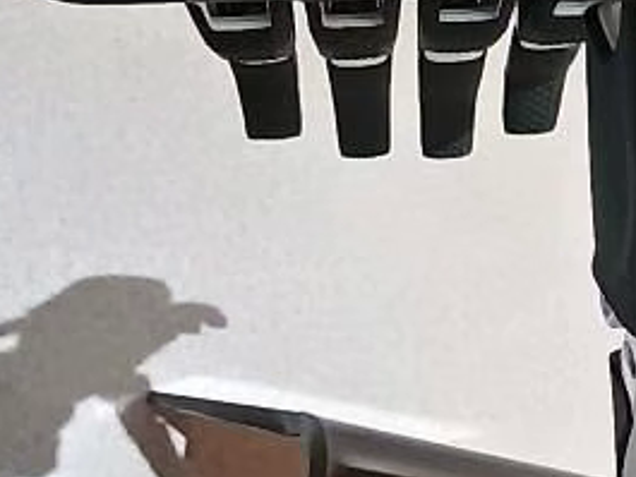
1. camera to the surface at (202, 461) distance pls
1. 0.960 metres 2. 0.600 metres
2
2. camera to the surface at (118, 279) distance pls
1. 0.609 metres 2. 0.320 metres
1
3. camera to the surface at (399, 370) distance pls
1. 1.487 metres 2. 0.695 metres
2
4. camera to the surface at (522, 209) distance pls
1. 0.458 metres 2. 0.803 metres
2
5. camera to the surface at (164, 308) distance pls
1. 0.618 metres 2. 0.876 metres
1
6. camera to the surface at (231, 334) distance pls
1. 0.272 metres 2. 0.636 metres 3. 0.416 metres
2
